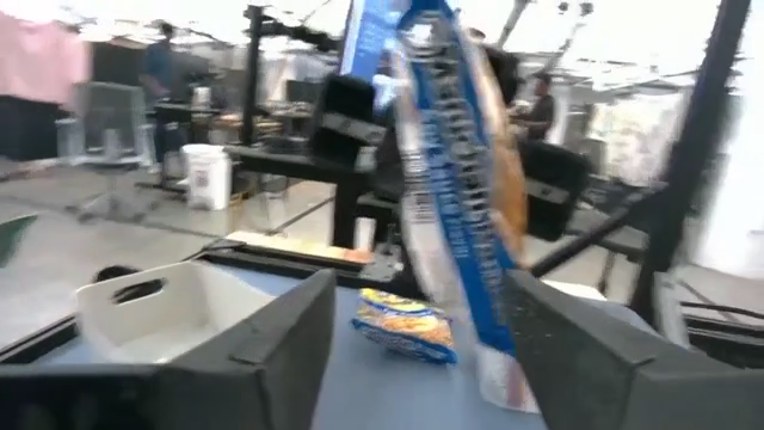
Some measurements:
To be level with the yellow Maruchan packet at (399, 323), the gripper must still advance 305 millimetres.
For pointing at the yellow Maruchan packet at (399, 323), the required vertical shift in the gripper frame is down.
